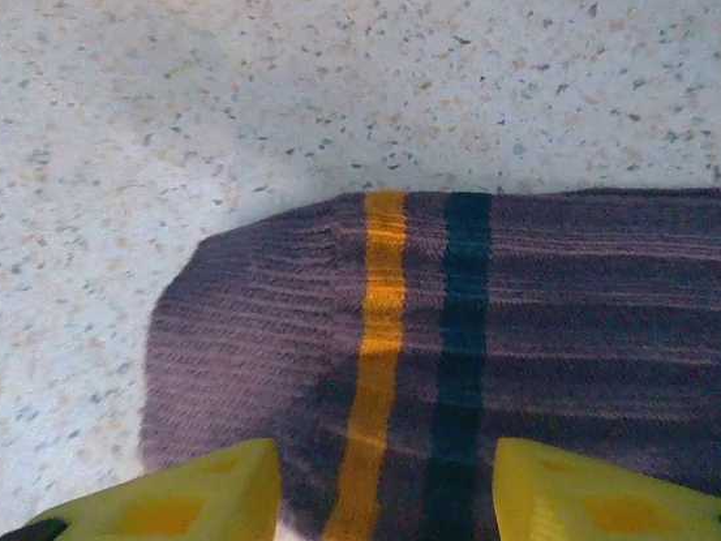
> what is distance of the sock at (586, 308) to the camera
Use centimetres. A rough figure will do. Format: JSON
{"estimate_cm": 11}
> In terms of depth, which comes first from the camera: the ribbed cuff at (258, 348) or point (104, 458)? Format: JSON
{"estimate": "ribbed cuff at (258, 348)"}
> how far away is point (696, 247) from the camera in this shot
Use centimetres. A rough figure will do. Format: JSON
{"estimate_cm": 10}
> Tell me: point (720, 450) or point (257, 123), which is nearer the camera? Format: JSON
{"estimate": "point (720, 450)"}
